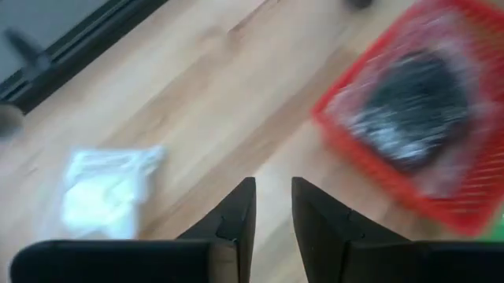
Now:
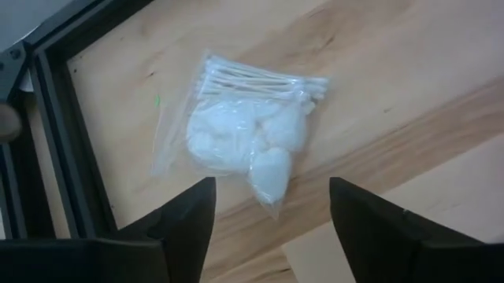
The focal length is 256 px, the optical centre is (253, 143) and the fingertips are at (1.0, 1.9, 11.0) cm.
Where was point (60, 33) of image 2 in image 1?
out of view
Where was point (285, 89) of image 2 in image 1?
[127, 162]
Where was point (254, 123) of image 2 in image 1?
[106, 191]
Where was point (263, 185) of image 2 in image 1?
[117, 232]
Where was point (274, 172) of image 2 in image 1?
[124, 221]
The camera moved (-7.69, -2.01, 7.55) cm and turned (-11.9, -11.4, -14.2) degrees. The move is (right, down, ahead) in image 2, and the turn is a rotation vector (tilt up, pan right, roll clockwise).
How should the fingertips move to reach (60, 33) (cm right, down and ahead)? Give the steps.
In image 1: out of view, so can't triangulate
Depth ~ 22.4 cm
Right of the camera ~ -17.2 cm
Down from the camera ~ -9.8 cm
From the fingertips = (right, down, depth) - fingertips = (-17.2, -9.8, 22.4) - (1.0, 1.9, 11.0) = (-18.2, -11.7, 11.4) cm
Would the fingertips close on that exact spot? no
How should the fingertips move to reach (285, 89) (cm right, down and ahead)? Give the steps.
In image 1: (127, 162)
Lens distortion: small
Corrected for the turn = (127, 162) rotated by (11.9, 11.4, 14.2) degrees = (189, 86)
Shift in x = 189 - 285 = -96 px
Pixels from centre = 189 - 253 = -64 px
Depth = (focal length * move right - pixels from centre * move ahead) / shift = (256 * (-7.69) - (-64) * 7.55) / (-96) = (-1968.64 - (-483.2)) / (-96) = -1485.44 / (-96) = 15.5 cm
Right of the camera = (x - centre x) * depth / focal length = (285 - 253) * 15.5 / 256 = 1.9 cm
Down from the camera = (y - centre y) * depth / focal length = (89 - 143) * 15.5 / 256 = -3.3 cm
From the fingertips = (right, down, depth) - fingertips = (1.9, -3.3, 15.5) - (1.0, 1.9, 11.0) = (0.9, -5.2, 4.5) cm
Would the fingertips close on that exact spot? no
